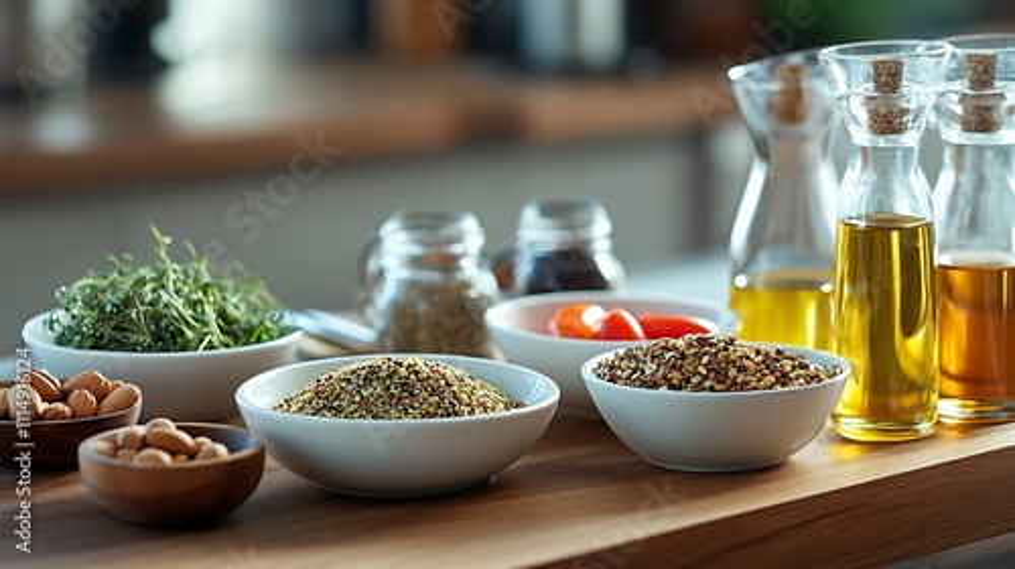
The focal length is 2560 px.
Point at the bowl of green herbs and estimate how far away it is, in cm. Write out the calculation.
Position in the image: (167, 332)
Endpoints: (25, 324), (299, 338)
Span in the image = sqrt((299 - 25)^2 + (338 - 324)^2) = 274 px
True span: about 13.7 cm
Distance from the camera = focal length * true span / span in the image = 2560 * 13.7 / 274 = 128.0 cm
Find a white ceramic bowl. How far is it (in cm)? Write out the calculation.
Position in the image: (398, 439)
Endpoints: (256, 431), (545, 427)
Span in the image = sqrt((545 - 256)^2 + (431 - 427)^2) = 289 px
True span: about 12.8 cm
Distance from the camera = focal length * true span / span in the image = 2560 * 12.8 / 289 = 113.4 cm
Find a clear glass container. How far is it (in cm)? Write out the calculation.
Position in the image: (884, 240)
Endpoints: (884, 41), (888, 439)
Span in the image = sqrt((888 - 884)^2 + (439 - 41)^2) = 398 px
True span: about 19.0 cm
Distance from the camera = focal length * true span / span in the image = 2560 * 19.0 / 398 = 122.2 cm
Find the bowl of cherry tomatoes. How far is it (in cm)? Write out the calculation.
Position in the image: (593, 332)
Endpoints: (494, 342), (735, 313)
Span in the image = sqrt((735 - 494)^2 + (342 - 313)^2) = 243 px
True span: about 12.5 cm
Distance from the camera = focal length * true span / span in the image = 2560 * 12.5 / 243 = 131.7 cm
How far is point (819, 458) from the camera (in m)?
1.20
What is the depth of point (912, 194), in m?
1.22
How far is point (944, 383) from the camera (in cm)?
126.8
